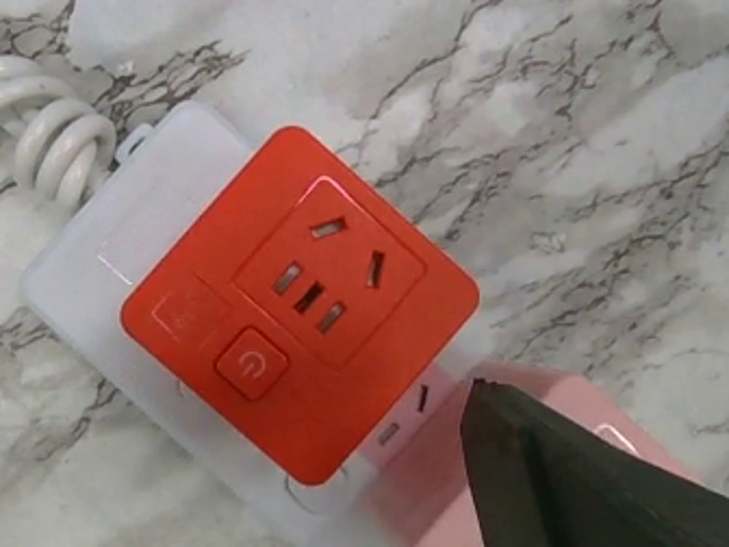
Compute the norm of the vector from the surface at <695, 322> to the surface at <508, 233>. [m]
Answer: 0.069
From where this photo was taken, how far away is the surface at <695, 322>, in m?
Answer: 0.295
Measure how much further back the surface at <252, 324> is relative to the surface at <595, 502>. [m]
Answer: 0.083
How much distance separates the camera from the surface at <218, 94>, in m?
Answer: 0.272
